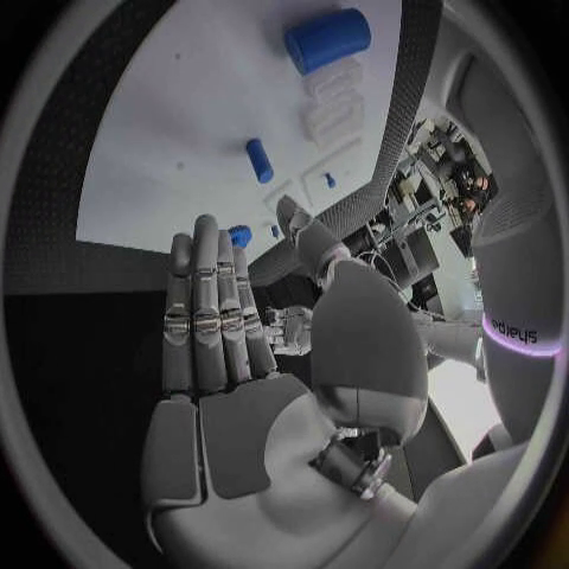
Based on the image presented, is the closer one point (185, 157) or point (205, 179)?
point (185, 157)

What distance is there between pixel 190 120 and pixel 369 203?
0.54 meters

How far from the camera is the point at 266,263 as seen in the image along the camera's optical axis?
534mm

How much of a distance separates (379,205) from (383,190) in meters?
0.13

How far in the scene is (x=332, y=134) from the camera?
170 millimetres

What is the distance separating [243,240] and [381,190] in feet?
1.43

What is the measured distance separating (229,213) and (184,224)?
0.228 feet

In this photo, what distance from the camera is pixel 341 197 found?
13.57 inches

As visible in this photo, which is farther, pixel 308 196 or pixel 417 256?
pixel 417 256

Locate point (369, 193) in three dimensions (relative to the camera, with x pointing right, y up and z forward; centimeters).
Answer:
(26.3, 21.1, 39.5)

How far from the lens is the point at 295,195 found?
26.2 cm

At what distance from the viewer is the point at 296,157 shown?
189 mm

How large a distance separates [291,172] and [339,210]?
10.15 inches

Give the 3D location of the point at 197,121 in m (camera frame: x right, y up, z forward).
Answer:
(-0.069, 0.109, 0.095)

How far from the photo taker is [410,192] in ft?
3.41

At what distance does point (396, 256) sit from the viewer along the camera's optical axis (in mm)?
1080

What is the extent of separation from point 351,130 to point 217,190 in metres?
0.20

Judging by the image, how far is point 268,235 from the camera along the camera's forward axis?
0.35m

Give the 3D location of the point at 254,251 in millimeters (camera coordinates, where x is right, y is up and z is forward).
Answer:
(-66, 64, 398)

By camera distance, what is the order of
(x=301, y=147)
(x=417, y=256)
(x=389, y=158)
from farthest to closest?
(x=417, y=256) > (x=389, y=158) > (x=301, y=147)

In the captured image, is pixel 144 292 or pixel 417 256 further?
pixel 417 256

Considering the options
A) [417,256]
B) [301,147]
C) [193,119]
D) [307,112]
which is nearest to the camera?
[193,119]

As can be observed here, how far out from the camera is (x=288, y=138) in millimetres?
157
